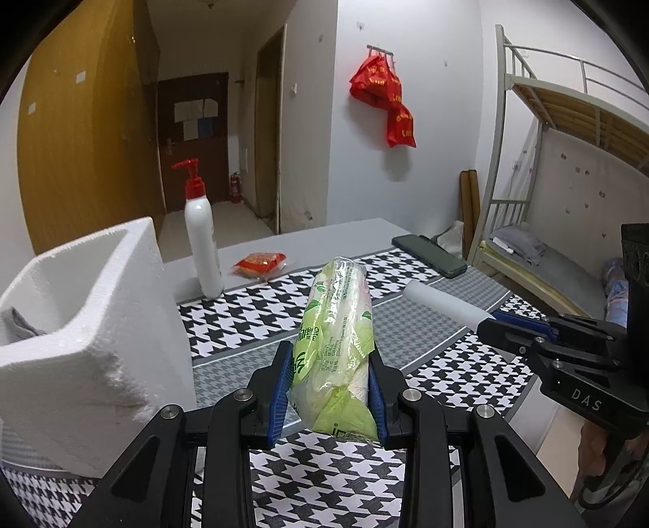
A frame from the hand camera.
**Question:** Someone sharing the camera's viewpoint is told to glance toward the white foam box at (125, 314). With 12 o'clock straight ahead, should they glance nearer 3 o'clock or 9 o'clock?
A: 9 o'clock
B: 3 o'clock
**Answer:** A

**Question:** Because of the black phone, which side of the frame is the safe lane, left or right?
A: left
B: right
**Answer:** A

